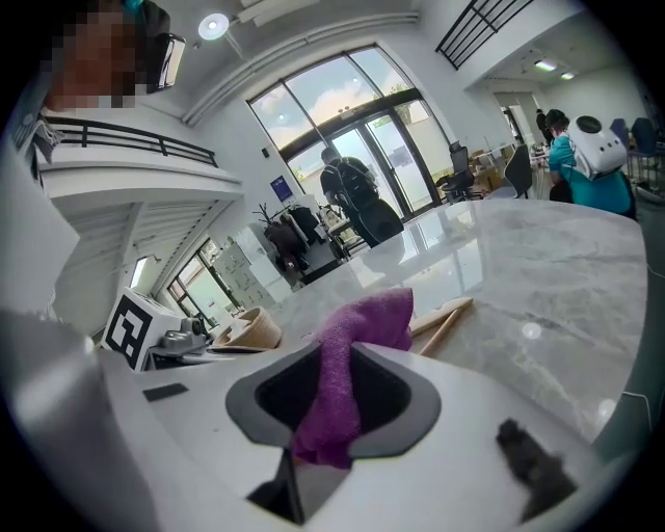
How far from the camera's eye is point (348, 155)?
2.911m

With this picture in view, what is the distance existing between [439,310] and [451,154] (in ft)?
11.723

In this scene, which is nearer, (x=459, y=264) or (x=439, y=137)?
(x=459, y=264)

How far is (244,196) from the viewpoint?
112.94 inches

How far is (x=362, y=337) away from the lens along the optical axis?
0.337 feet

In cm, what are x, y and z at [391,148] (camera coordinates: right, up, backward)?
(116.0, 252.2, -279.5)

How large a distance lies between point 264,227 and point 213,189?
4.023ft

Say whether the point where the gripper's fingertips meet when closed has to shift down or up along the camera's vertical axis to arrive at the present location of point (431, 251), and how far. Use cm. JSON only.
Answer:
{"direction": "up", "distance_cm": 9.0}

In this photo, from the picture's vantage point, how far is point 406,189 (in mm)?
3065

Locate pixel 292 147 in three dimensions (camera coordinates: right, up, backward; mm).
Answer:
(-929, 2499, -2770)

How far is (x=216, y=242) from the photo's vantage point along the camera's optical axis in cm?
318.9

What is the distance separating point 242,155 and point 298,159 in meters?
1.204

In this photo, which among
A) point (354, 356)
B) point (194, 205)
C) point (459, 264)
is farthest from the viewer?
point (194, 205)

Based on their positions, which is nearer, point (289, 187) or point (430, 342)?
point (430, 342)

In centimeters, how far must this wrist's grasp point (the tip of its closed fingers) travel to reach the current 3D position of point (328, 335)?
0.9

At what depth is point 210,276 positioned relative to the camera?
150.08 inches

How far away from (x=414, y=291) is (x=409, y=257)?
0.503ft

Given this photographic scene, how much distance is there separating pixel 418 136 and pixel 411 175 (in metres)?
0.938

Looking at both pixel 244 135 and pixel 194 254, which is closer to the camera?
pixel 244 135

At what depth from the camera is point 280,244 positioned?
239.5 cm

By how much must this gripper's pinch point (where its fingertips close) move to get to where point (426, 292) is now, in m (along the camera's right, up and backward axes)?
(0.172, 0.004, -0.158)

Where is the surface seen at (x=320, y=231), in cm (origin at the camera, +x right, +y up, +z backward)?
(-30.0, 64.4, -284.8)

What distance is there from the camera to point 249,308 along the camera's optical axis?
3.273m

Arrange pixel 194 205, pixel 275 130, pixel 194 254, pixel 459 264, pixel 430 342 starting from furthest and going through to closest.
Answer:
pixel 194 254 → pixel 275 130 → pixel 194 205 → pixel 459 264 → pixel 430 342

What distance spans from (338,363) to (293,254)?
8.371ft

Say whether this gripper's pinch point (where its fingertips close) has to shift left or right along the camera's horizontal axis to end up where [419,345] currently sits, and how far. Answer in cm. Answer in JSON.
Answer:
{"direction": "right", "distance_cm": 11.9}

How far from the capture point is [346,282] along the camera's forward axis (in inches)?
19.18
